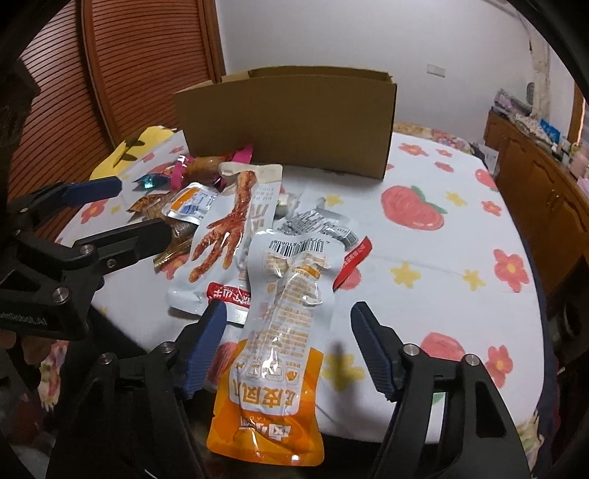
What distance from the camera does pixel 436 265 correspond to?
0.549ft

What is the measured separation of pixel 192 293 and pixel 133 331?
65 millimetres

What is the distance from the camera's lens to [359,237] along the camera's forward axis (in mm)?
188

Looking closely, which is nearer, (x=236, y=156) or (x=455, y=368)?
(x=455, y=368)

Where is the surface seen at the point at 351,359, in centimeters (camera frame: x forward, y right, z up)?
(12.7, 4.0, -7.3)

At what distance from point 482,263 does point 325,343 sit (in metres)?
0.177

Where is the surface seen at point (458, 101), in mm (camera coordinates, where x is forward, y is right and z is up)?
(1264, 1502, 1257)

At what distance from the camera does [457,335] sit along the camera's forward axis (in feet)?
0.404

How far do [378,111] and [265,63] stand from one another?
209.6 centimetres

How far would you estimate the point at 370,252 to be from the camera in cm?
18.4

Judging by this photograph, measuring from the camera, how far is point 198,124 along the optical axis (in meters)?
0.284

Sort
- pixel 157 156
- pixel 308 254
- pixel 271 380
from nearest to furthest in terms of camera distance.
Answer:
pixel 271 380, pixel 308 254, pixel 157 156

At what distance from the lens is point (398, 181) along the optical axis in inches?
10.07

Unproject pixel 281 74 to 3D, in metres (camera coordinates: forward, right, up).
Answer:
(0.382, -0.014, 0.358)

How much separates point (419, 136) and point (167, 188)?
1231 mm

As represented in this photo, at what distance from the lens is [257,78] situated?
207 mm

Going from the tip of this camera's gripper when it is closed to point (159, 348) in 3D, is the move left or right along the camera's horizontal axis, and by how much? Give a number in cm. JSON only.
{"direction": "left", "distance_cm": 5.2}

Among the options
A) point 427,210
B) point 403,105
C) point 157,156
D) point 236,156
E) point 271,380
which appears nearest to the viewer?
point 271,380

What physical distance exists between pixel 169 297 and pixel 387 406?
17.0 centimetres

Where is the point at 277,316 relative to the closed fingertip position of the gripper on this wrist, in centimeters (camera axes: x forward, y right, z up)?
(-0.2, -0.7, -0.6)

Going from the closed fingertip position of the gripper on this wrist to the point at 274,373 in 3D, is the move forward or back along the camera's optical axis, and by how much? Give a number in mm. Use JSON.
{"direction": "back", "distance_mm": 20}

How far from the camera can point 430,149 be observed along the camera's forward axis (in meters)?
0.328

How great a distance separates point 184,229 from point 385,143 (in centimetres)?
23.0

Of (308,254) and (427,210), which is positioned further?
(427,210)

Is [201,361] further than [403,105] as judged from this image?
No

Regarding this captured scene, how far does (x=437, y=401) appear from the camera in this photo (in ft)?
0.314

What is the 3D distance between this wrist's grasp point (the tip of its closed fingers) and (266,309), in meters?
0.018
